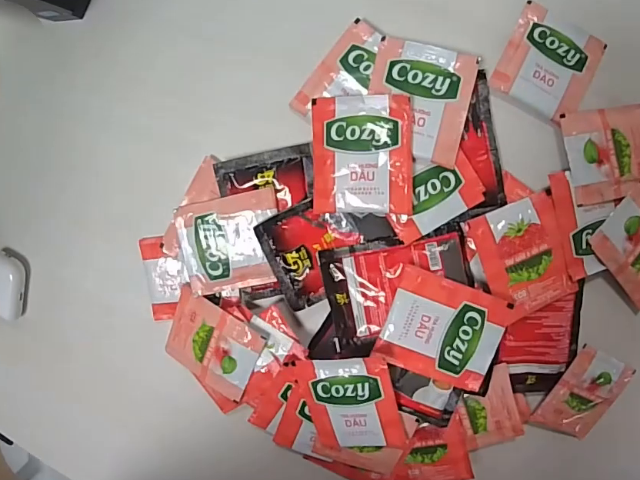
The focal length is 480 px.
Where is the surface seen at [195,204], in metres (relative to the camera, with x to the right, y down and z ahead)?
(-0.088, -0.026, 0.326)

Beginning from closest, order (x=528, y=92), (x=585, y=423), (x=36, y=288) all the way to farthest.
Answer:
(x=528, y=92), (x=585, y=423), (x=36, y=288)

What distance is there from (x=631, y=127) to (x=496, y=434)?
0.25 metres

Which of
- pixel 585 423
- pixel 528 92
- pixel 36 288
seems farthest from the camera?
pixel 36 288

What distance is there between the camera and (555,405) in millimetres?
312

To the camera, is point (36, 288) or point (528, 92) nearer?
point (528, 92)

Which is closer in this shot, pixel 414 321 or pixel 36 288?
pixel 414 321

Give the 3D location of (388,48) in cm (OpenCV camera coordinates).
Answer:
(4.2, -12.6, 28.9)

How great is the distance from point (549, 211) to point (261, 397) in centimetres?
24.7

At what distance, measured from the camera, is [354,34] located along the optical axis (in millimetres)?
294

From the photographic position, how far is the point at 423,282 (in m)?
0.30

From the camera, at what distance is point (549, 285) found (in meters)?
0.30

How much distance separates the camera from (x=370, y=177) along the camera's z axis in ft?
0.98

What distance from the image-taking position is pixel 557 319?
30.5 cm

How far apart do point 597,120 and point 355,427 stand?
0.900 ft

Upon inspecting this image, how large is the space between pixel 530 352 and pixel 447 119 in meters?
0.18

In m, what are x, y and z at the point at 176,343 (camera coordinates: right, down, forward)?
(-0.112, 0.077, 0.349)

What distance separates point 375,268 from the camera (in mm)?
308

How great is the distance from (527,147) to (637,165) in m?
0.08

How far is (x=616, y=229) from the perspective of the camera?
28.9 cm

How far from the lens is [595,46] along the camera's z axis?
0.905 feet

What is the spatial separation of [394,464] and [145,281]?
0.776 feet
